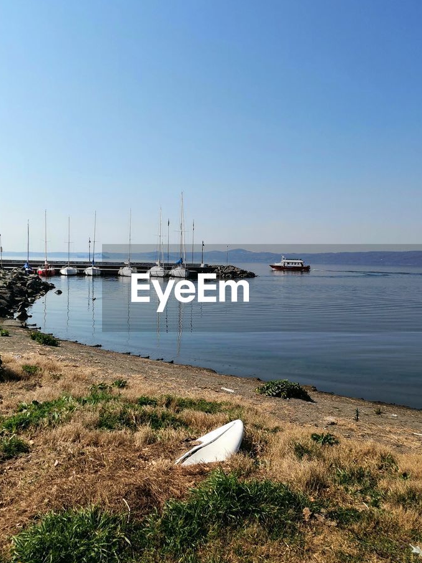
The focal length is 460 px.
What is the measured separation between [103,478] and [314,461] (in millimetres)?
3758

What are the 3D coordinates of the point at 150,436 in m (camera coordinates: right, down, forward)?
(-1.20, 3.10, 9.00)

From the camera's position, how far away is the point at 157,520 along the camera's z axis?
5.75 meters

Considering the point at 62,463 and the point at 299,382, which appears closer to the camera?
the point at 62,463

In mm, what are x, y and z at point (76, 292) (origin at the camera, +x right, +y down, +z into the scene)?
(-22010, 1903, 73727)

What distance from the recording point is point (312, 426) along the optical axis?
40.7ft

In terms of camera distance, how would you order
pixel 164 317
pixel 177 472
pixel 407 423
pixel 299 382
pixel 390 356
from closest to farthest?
pixel 177 472 → pixel 407 423 → pixel 299 382 → pixel 390 356 → pixel 164 317

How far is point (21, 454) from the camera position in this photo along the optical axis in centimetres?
790

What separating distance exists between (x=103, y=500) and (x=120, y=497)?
0.80 feet

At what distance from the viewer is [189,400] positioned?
1306cm

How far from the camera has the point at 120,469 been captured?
7261 millimetres

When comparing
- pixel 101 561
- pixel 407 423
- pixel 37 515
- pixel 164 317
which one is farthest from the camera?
pixel 164 317

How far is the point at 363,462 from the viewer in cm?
870

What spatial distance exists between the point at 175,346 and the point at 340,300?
151ft

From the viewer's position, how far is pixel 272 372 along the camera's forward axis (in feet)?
80.1

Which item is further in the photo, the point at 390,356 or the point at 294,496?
the point at 390,356

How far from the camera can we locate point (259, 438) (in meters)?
9.61

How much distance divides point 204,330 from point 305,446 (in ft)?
102

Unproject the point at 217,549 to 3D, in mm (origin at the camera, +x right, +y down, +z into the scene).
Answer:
(72, 3130, 5292)

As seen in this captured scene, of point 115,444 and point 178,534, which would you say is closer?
point 178,534

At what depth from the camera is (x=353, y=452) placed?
9.29 meters

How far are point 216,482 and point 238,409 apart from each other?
6.29 m

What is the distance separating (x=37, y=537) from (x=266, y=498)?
3.07 m
